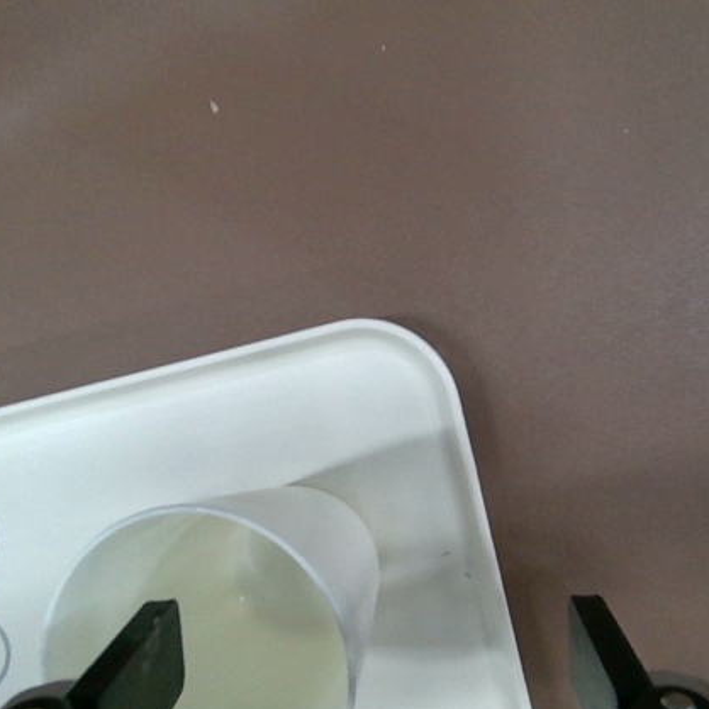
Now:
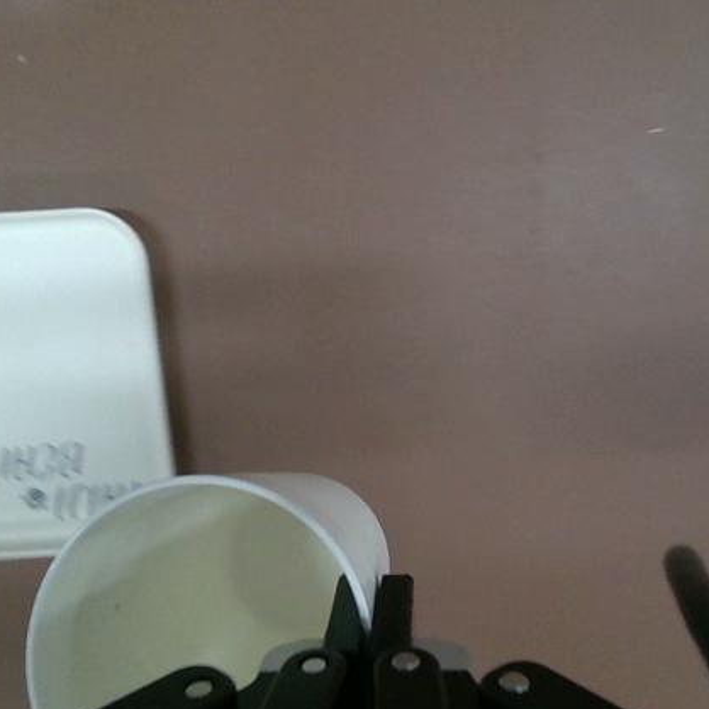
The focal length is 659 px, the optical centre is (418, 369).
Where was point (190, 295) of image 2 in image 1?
[536, 451]
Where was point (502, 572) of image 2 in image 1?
out of view
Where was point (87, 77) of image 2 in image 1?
[318, 113]
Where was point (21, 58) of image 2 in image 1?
[214, 110]
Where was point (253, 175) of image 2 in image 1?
[623, 215]
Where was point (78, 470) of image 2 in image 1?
out of view
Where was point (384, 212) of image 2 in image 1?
out of view
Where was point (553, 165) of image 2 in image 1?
out of view
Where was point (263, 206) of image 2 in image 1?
[650, 265]
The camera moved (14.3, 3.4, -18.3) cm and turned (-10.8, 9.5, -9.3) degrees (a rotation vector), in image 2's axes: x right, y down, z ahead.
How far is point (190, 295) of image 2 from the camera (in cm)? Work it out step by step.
In image 1: (536, 451)
Lens distortion: small
With the camera's turn undone = (536, 451) rotated by (10.8, -9.5, 9.3) degrees = (421, 335)
Disparity in x = 421 - 190 = 231 px
Pixels from centre = 421 - 418 = 3 px
Depth = (focal length × move right - pixels from centre × move ahead) / disparity = (659 × 14.3 - 3 × (-18.3)) / 231 = (9423.7 - (-54.9)) / 231 = 9478.6 / 231 = 41.0 cm
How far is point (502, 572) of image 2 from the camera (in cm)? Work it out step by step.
In image 1: out of view, so can't triangulate
Estimated depth ≈ 44.7 cm
